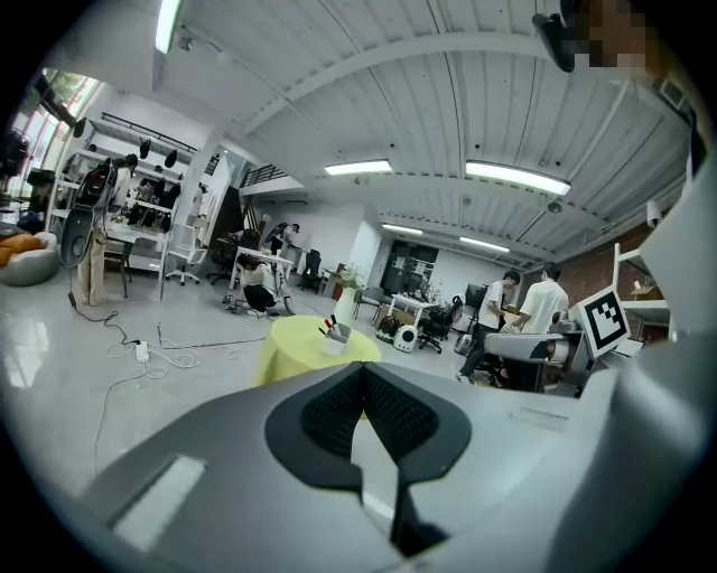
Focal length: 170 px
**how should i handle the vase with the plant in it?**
hold it upright and steady around its body so it doesn't tip over.

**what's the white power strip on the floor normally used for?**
it's used to plug in several electrical devices from one outlet.

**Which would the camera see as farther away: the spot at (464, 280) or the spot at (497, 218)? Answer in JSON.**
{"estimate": "spot at (464, 280)"}

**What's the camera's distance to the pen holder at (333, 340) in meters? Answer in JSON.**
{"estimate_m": 0.59}

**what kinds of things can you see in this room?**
there's a round table with a yellow cloth, a cup of pens, a plant in a vase, chairs, shelves, cables on the floor and several people.

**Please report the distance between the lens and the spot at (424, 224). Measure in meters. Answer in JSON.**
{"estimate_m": 4.37}

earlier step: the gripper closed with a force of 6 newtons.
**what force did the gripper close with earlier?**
it closed with a force of 6 newtons.

